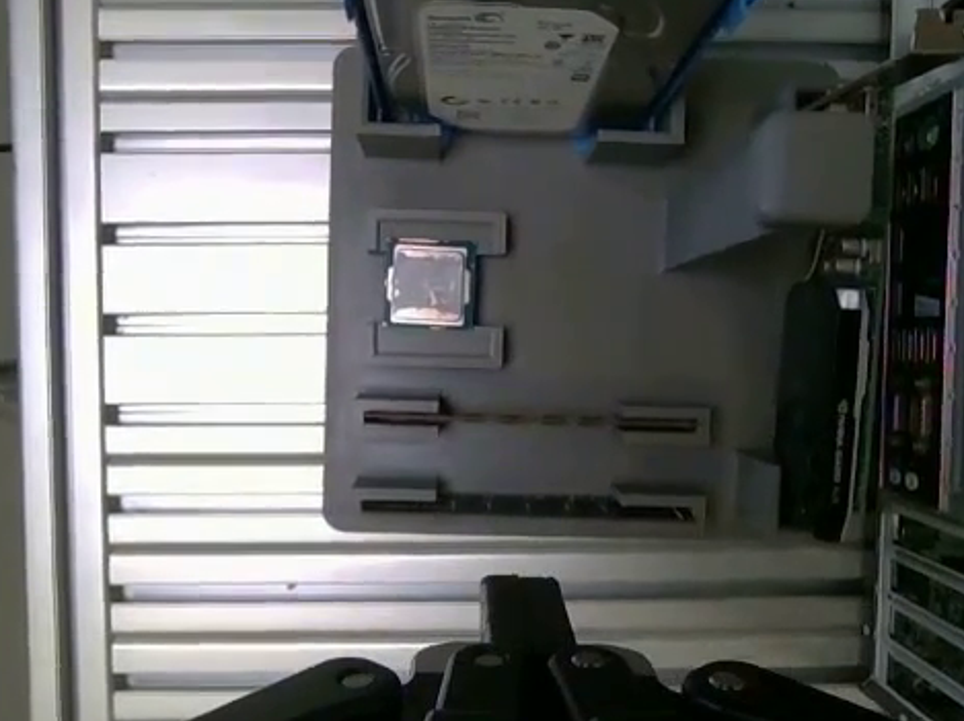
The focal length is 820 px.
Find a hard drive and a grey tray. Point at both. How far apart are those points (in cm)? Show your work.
Hard drive: at (535, 23), depth ≈ 23.3 cm
Grey tray: at (627, 319), depth ≈ 34.6 cm
Offset in the image plane ≈ 9.1 cm
Depth offset = 34.6 − 23.3 = 11.3 cm
Distance = √(offset in the image plane² + depth offset²) = √(9.1² + 11.3²) = 14.5 cm
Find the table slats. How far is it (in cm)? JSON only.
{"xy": [218, 374], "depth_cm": 35.4}
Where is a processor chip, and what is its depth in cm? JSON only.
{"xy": [432, 282], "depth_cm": 33.3}
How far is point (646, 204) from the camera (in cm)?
34.4
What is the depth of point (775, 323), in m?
0.346
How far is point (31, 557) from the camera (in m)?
0.353
